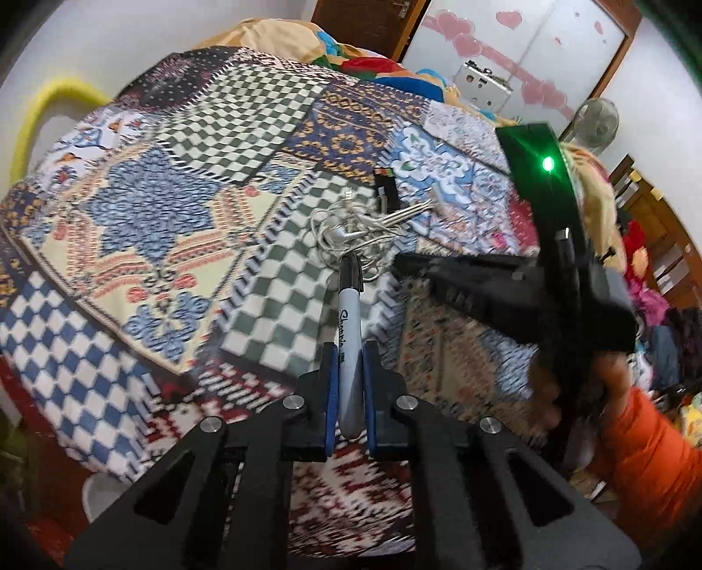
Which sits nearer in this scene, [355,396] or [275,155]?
[355,396]

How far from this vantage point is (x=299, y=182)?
0.815 ft

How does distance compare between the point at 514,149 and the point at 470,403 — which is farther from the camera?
the point at 470,403

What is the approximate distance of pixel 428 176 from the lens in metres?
0.314

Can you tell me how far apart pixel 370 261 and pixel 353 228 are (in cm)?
3.6

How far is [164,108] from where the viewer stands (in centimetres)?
26.1

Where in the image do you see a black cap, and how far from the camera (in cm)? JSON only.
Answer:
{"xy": [351, 273], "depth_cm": 15.6}

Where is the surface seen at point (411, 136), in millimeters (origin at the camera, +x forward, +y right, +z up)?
(342, 87, 213)

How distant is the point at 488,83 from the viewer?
114.7 cm

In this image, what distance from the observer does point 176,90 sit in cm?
28.2

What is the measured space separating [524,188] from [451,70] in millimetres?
2054

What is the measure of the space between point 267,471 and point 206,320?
132mm

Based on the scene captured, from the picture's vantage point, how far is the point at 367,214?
24.8 centimetres

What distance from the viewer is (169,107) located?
266 millimetres

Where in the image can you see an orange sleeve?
(650, 439)

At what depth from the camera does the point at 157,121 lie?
0.799 feet

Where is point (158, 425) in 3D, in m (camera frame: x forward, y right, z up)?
(0.115, -0.118, -0.087)

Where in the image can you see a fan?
[599, 125]

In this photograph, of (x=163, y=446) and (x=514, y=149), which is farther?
(x=163, y=446)

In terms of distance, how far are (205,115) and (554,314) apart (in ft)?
1.308

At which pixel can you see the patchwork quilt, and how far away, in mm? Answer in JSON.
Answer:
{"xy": [154, 211], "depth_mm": 182}
